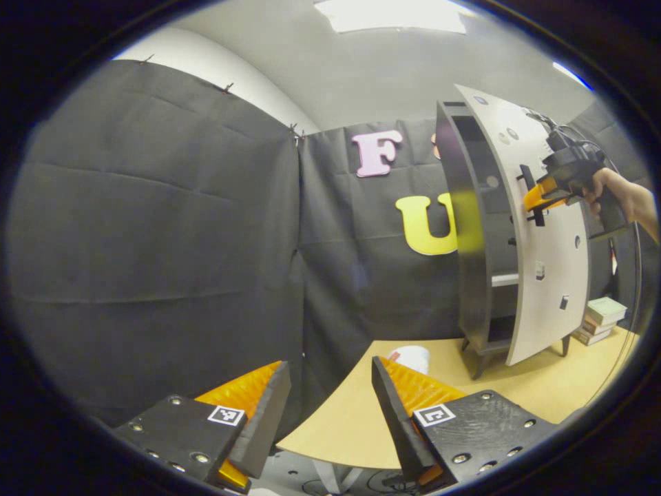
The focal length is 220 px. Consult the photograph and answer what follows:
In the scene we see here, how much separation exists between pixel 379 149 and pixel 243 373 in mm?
1445

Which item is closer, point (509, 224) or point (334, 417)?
point (334, 417)

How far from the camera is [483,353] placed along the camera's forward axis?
435mm

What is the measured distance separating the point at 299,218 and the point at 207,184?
0.576 m

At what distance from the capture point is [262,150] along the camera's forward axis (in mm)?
1021

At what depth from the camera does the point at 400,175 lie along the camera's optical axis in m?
1.082

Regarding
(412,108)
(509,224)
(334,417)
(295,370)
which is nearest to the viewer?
(334,417)

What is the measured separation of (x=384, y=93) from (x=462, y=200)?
2497 mm

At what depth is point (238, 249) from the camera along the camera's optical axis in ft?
2.677

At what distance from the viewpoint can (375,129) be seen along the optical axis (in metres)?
1.197

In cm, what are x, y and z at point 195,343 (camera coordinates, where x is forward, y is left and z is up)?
(56.0, 44.6, -35.4)

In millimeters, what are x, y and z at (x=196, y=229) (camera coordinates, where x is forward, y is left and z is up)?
(657, 462, 76)

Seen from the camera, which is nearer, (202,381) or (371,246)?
(202,381)

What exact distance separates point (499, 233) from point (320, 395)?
1.360 m

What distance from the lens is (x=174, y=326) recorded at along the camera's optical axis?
20.30 inches

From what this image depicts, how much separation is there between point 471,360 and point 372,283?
62.0 cm

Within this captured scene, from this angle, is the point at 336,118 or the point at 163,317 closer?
the point at 163,317

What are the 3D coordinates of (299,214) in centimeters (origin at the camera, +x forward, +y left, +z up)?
(121.1, 17.6, 21.3)

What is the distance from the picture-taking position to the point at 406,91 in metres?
1.960

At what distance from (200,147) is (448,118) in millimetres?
909

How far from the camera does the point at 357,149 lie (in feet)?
3.942

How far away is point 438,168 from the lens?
101.8 cm

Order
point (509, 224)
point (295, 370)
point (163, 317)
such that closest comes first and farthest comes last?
point (163, 317) < point (509, 224) < point (295, 370)
